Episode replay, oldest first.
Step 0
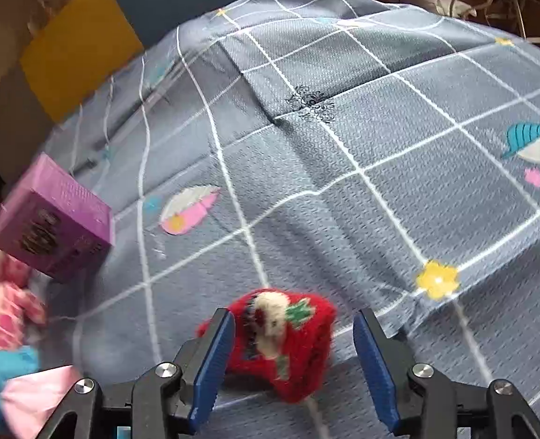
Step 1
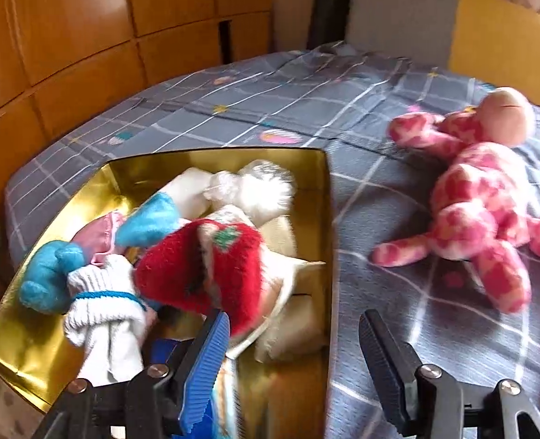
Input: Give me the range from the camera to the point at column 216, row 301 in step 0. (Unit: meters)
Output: 0.201
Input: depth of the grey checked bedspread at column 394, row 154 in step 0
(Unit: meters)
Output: 0.212
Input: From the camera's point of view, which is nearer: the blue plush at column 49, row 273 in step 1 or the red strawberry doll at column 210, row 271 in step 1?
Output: red strawberry doll
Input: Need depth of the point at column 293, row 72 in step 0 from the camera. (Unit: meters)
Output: 0.306
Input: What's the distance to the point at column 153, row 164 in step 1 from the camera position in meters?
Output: 0.321
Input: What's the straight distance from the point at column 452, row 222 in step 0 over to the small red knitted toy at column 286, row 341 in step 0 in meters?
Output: 0.132
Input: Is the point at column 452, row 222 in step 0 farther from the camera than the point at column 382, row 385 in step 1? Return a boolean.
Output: true
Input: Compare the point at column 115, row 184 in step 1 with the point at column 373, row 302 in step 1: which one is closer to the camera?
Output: point at column 373, row 302 in step 1
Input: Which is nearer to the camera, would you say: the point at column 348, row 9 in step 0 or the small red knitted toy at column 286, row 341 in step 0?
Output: small red knitted toy at column 286, row 341 in step 0
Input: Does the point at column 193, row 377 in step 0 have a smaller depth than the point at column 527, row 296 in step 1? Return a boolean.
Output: true
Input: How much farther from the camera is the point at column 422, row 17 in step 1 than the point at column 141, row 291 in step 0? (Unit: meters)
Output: 0.415
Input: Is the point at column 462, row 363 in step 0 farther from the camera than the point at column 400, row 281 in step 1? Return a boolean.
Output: false
